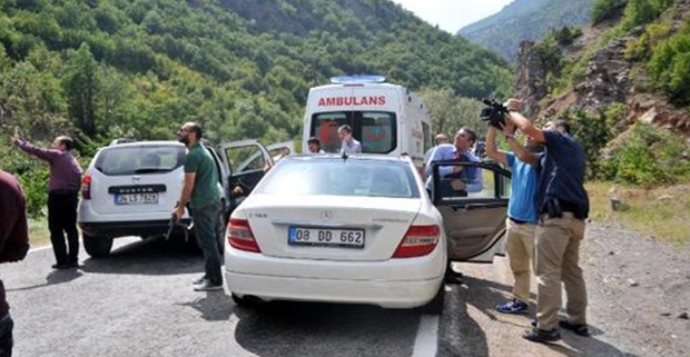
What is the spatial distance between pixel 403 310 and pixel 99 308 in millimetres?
2750

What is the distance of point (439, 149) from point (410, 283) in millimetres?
4209

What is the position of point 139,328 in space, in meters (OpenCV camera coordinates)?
(-1.65, 1.21, 5.23)

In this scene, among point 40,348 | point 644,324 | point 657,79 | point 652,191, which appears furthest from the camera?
point 657,79

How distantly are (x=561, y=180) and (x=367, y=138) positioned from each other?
22.8ft

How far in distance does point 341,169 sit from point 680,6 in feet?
107

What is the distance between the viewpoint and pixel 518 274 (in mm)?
6078

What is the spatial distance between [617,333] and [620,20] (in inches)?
1886

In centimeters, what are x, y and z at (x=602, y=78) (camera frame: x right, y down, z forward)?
(1285, -499, 3270)

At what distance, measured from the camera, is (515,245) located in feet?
19.5

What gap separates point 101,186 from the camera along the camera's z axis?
8338 millimetres

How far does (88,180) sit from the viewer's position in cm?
844

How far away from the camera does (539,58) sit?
1974 inches

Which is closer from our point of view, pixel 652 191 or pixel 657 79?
pixel 652 191

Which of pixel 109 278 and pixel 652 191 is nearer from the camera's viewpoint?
pixel 109 278

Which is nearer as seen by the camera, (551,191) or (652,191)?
(551,191)

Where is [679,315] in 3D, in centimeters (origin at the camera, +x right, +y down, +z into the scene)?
(318, 130, 623)

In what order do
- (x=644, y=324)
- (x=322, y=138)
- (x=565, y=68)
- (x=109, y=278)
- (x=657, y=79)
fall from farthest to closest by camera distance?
(x=565, y=68) → (x=657, y=79) → (x=322, y=138) → (x=109, y=278) → (x=644, y=324)

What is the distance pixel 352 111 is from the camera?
466 inches

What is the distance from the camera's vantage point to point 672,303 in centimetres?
681

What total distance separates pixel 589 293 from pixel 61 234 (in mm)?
6219

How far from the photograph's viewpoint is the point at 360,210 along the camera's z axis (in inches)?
198

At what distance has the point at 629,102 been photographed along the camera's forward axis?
2921 centimetres
